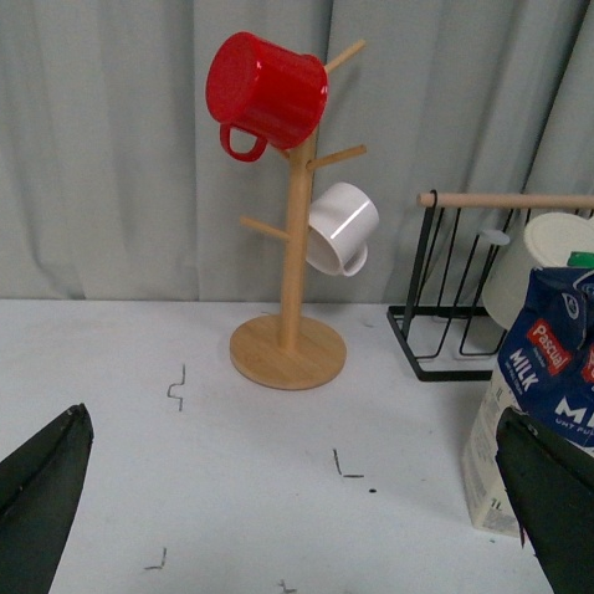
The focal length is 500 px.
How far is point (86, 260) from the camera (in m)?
0.58
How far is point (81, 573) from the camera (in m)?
0.33
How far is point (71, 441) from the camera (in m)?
0.09
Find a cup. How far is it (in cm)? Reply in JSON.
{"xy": [266, 90], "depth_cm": 34.3}
